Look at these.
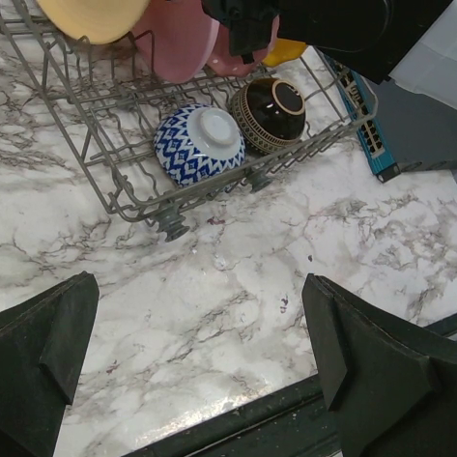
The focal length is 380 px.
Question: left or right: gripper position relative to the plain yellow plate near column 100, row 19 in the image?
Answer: Right.

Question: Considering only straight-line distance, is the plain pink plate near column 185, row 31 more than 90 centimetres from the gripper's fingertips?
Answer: No.

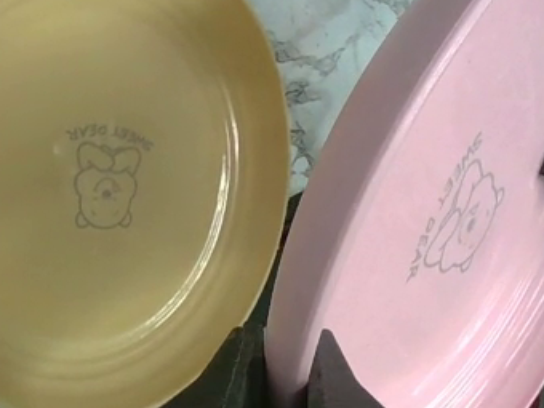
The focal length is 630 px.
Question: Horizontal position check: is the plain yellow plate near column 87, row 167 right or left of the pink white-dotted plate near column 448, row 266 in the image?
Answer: Left.

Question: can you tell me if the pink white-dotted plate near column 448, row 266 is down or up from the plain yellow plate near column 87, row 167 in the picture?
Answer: Down.

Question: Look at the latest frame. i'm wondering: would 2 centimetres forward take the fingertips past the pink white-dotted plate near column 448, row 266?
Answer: No.

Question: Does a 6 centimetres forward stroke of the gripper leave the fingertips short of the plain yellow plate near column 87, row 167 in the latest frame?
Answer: Yes.

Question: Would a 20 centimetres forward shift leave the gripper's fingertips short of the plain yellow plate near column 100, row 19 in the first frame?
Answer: Yes.

